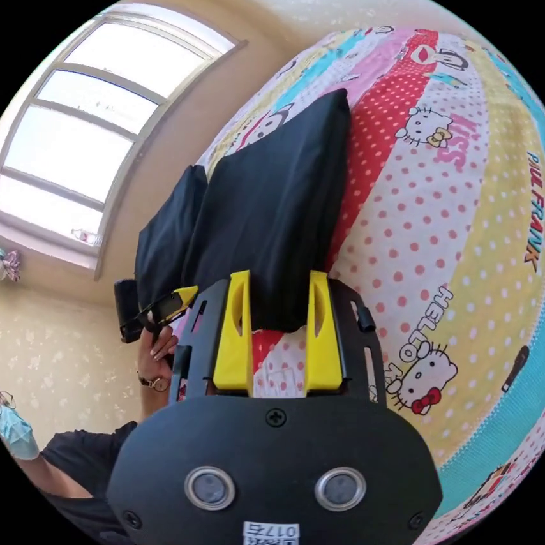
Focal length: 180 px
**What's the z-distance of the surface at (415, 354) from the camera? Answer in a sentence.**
The distance from the camera to the surface at (415, 354) comes out to 110mm.

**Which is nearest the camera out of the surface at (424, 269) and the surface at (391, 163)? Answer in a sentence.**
Weighing the surface at (424, 269) against the surface at (391, 163) for camera distance, the nearer is the surface at (424, 269).

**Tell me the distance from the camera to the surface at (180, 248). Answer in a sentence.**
The z-distance from the camera to the surface at (180, 248) is 356mm.

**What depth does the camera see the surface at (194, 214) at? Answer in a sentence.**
Along the camera's viewing axis, the surface at (194, 214) is 368mm out.

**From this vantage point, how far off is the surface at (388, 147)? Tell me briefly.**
The surface at (388, 147) appears at a camera distance of 156mm.

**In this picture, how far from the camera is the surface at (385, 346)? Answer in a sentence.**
The camera sees the surface at (385, 346) at a depth of 127mm.

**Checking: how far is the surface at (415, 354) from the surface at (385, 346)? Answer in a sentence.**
The estimated distance from the surface at (385, 346) to the surface at (415, 354) is 28mm.

